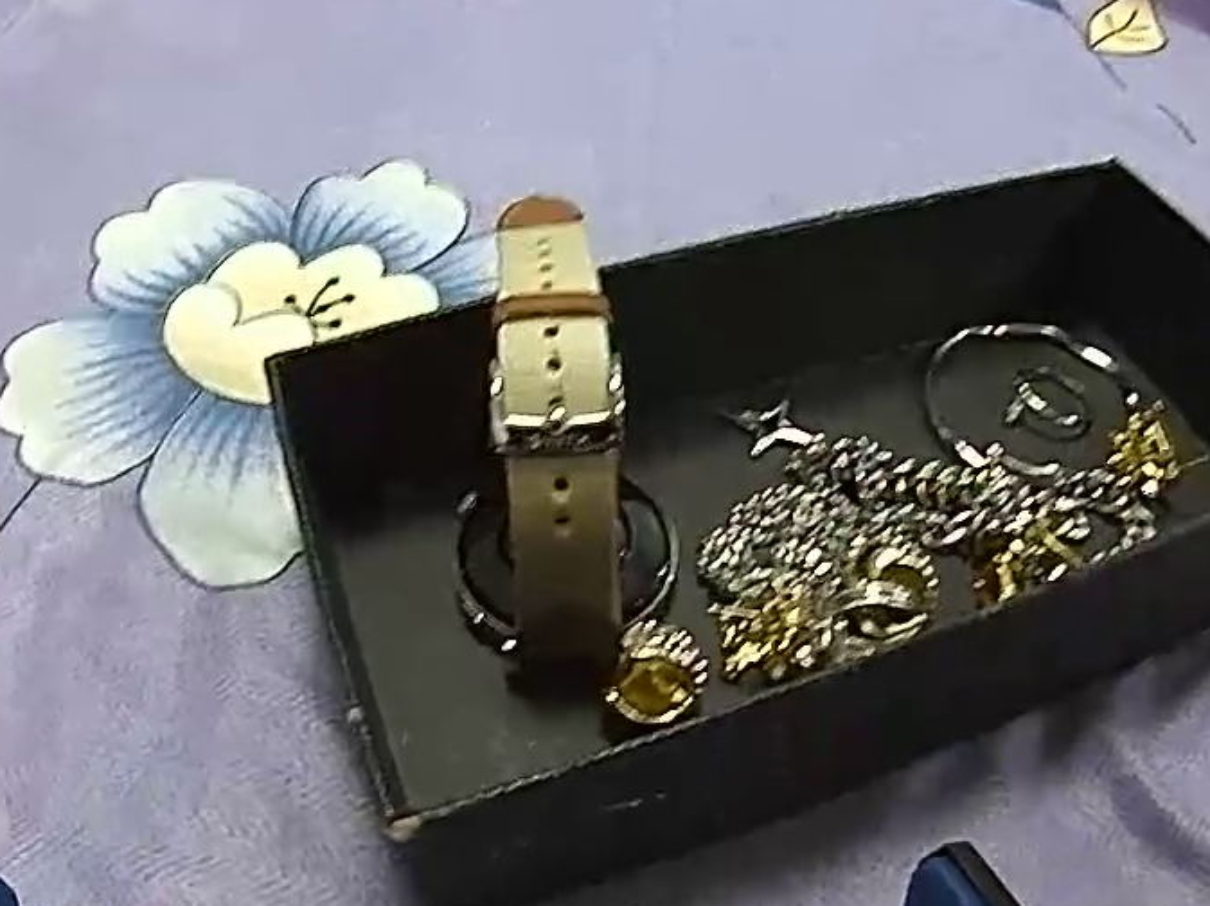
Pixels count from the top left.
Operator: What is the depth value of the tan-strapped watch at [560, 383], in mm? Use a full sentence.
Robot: The distance between the lens and the tan-strapped watch at [560, 383] is 160 mm.
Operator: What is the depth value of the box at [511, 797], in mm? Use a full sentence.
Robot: The distance between the lens and the box at [511, 797] is 135 mm.
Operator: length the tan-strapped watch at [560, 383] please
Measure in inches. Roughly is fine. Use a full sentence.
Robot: Based on the photo, the length of the tan-strapped watch at [560, 383] is estimated at 3 in.
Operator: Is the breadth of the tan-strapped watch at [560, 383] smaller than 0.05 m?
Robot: Yes
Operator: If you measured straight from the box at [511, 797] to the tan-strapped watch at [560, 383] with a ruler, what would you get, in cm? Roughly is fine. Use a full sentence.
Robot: The 3D distance between the box at [511, 797] and the tan-strapped watch at [560, 383] comes to 6 cm.
